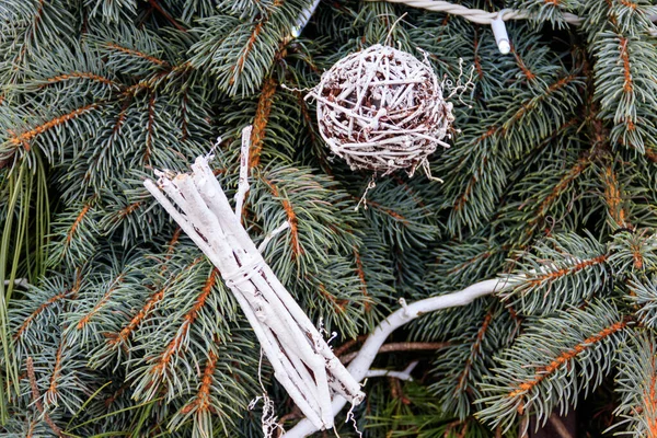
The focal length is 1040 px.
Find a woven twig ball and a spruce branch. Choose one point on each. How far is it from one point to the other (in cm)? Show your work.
Woven twig ball: pixel (382, 110), depth ≈ 62.0 cm
Spruce branch: pixel (553, 364), depth ≈ 64.0 cm
Difference across the image ≈ 18.8 cm
Depth difference = 64.0 - 62.0 = 2.0 cm
Distance = √(difference across the image² + depth difference²) = √(18.8² + 2.0²) = 18.9 cm
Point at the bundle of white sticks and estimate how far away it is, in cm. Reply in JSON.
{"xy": [256, 288], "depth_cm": 62.8}
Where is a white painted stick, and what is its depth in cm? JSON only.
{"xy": [243, 171], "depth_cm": 62.9}
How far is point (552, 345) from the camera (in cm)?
64.7
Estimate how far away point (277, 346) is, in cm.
63.9
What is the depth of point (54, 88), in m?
0.683
